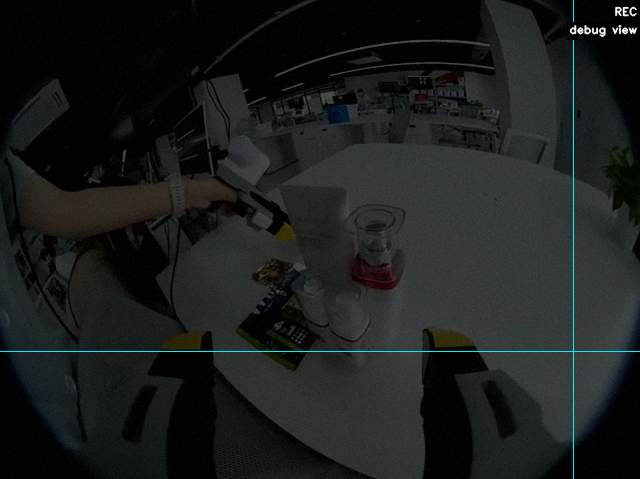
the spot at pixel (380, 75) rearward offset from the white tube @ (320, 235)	390.0 centimetres.
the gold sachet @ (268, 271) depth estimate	36.8 centimetres.
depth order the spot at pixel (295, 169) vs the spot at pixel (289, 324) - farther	The spot at pixel (295, 169).
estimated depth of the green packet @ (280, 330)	25.8 centimetres.
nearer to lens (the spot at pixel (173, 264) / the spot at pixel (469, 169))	The spot at pixel (173, 264).
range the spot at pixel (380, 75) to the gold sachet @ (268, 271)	592.9 centimetres.
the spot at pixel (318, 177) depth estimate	72.4 centimetres.
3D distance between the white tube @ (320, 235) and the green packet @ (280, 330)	16.6 centimetres.
